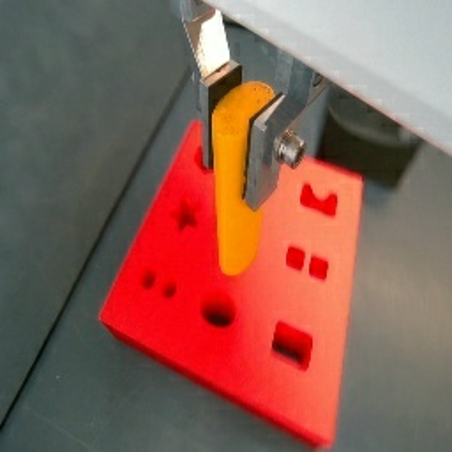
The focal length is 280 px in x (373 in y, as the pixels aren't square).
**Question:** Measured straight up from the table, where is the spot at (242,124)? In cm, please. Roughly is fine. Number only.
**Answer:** 23

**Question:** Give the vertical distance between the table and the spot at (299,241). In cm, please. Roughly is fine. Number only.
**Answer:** 5

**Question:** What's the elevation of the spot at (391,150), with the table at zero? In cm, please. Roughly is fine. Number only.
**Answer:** 5

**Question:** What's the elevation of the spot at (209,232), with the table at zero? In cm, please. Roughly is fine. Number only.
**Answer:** 5

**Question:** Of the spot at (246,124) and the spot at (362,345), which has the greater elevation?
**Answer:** spot at (246,124)

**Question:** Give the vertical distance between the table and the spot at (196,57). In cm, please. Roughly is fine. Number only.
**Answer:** 24

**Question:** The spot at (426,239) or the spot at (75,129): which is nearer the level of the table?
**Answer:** spot at (426,239)

